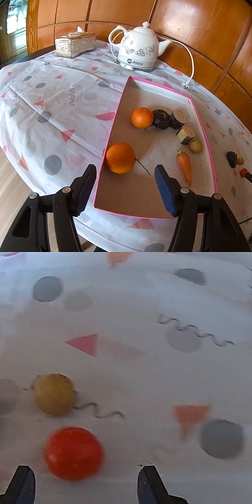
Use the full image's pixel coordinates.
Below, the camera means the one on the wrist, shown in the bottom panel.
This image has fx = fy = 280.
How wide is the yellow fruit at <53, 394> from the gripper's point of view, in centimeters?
about 2.6cm
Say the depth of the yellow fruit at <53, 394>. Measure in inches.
about 6.4in
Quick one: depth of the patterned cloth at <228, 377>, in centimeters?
about 18.4cm
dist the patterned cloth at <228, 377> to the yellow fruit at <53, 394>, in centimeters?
about 12.5cm
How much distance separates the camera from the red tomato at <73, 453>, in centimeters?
about 13.8cm
